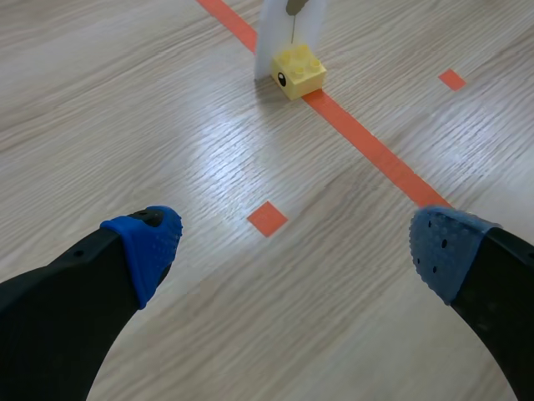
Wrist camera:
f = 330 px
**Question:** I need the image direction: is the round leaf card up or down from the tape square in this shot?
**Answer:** Up.

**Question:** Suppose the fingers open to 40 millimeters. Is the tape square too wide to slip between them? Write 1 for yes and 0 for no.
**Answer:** 0

